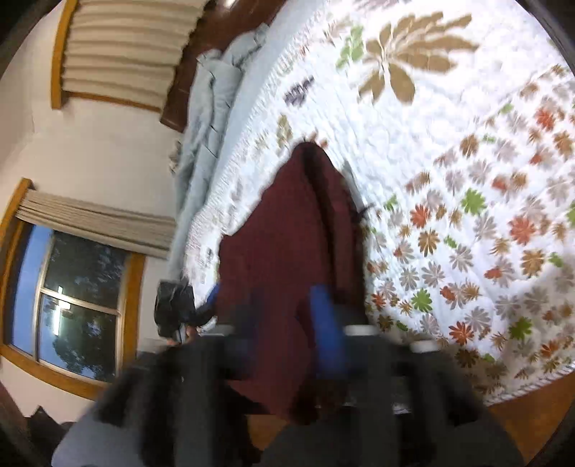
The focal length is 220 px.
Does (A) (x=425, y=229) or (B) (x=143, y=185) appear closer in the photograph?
(A) (x=425, y=229)

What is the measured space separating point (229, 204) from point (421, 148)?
0.59 m

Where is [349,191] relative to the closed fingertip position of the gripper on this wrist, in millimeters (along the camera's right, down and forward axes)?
(47, -72, 42)

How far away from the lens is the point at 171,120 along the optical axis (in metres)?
1.80

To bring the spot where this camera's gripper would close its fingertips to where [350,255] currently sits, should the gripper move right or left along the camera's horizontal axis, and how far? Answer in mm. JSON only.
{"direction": "right", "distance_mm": 40}

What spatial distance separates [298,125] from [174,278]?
120.8cm

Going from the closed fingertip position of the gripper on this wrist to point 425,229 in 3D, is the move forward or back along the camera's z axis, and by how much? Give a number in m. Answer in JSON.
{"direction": "back", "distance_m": 0.023}

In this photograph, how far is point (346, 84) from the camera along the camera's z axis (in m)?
0.19

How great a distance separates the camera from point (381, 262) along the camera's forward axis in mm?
132

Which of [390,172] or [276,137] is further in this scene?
[276,137]

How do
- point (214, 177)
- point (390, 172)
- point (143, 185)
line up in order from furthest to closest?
point (143, 185) > point (214, 177) > point (390, 172)

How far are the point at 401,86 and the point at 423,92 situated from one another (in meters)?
0.02

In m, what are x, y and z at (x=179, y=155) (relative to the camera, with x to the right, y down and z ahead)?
(-1.185, -0.859, 2.038)

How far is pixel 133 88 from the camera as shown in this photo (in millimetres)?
1343

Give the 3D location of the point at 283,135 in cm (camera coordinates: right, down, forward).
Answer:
(-1.0, -16.1, 33.0)

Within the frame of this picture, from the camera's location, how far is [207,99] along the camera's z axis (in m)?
1.09

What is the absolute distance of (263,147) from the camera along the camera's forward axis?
0.41 meters

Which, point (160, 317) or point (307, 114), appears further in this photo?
point (160, 317)

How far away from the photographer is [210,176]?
1154 millimetres

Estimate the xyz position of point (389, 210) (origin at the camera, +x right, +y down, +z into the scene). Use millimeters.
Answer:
(65, -16, 133)

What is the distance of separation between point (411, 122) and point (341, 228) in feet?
0.30

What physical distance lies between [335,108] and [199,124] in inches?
49.14

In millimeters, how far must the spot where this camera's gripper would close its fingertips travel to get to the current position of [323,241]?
52

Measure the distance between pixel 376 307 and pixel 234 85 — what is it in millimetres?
1425

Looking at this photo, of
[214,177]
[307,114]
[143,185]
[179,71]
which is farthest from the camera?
[143,185]

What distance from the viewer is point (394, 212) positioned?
0.422 feet

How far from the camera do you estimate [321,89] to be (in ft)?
0.79
